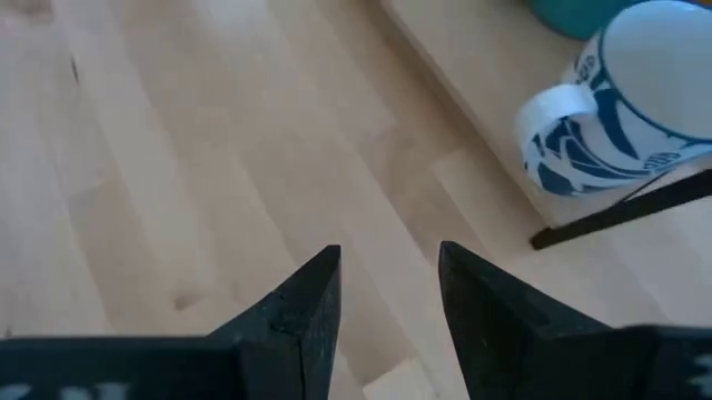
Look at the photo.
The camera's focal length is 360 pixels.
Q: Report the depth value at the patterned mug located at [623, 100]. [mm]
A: 168 mm
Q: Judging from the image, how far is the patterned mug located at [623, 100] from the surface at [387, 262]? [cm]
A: 18.6 cm
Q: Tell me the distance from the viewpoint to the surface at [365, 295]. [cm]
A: 28.2 cm
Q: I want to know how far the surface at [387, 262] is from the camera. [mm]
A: 291 mm
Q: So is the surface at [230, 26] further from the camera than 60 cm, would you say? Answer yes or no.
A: no
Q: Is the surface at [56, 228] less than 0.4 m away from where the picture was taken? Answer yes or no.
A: yes
